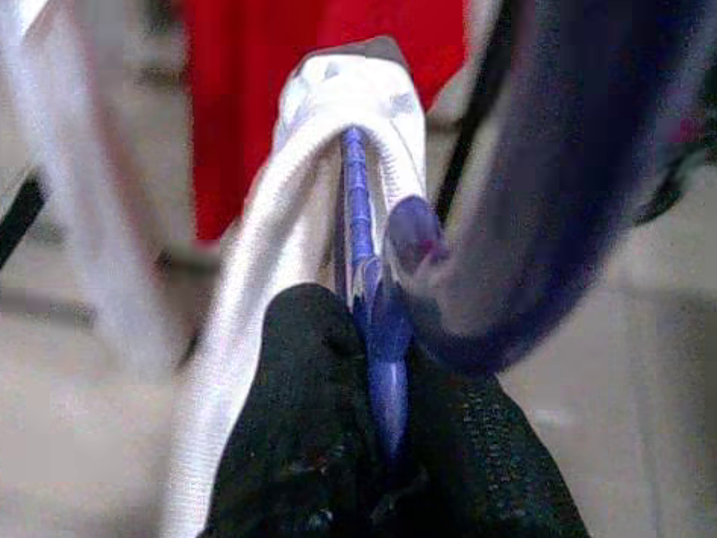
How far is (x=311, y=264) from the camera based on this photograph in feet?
0.434

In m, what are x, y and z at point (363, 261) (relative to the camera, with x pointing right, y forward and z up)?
(0.001, 0.101, 0.001)

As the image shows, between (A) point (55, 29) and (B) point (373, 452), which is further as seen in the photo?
(A) point (55, 29)

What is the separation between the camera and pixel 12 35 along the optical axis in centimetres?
40.6

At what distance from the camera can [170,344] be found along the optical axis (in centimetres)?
80.5

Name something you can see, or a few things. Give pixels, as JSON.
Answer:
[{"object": "purple hanger", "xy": [360, 247]}]

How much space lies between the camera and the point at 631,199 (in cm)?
5.1

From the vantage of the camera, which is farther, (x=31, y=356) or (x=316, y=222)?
(x=31, y=356)

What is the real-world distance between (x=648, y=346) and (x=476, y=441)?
3.288 feet

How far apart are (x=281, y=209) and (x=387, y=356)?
0.217ft

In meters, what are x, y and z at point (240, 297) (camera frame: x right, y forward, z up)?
(-0.026, 0.134, -0.006)

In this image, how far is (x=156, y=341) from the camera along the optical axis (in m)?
0.775

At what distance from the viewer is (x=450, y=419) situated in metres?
0.065

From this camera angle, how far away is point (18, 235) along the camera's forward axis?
3.110 ft

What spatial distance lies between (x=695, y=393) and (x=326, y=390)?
100.8 centimetres

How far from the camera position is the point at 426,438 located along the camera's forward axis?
0.212 ft

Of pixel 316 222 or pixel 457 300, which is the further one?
pixel 316 222
